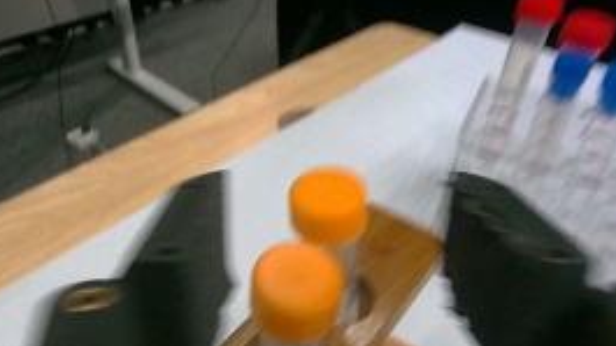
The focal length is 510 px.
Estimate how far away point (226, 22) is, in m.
2.213
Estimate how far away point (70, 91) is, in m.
1.705
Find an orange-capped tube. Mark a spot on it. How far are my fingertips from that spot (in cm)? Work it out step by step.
Where the fingertips would meet: pixel (336, 225), depth ≈ 11.2 cm
Orange-capped tube: pixel (298, 279), depth ≈ 11.1 cm
Forward = object depth - fingertip depth = 11.1 - 11.2 = -0.1 cm
Right of the fingertips ≈ -0.8 cm
Down from the fingertips ≈ 1.2 cm
Distance = sqrt(forward^2 + right^2 + down^2) = sqrt((-0.1)^2 + (-0.8)^2 + 1.2^2) = 1.4 cm
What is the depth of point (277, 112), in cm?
45.1
